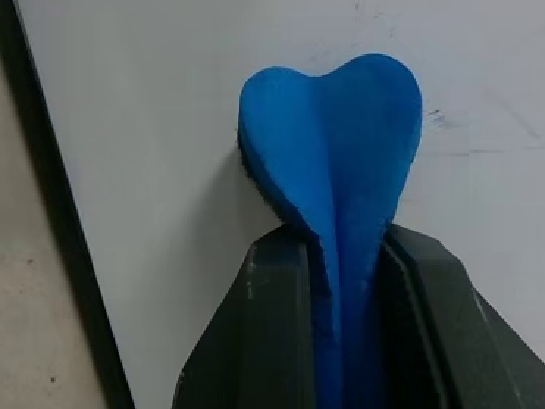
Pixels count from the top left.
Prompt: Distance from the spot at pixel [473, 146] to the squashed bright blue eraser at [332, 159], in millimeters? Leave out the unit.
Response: 36

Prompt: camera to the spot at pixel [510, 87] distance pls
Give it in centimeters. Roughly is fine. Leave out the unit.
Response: 12

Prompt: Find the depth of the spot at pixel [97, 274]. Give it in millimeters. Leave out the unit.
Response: 132

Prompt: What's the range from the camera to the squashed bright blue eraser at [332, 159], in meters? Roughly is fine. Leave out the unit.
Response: 0.10

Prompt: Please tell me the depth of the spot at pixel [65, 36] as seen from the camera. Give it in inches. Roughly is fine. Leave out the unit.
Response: 5

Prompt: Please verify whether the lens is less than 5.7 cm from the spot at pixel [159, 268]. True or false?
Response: False

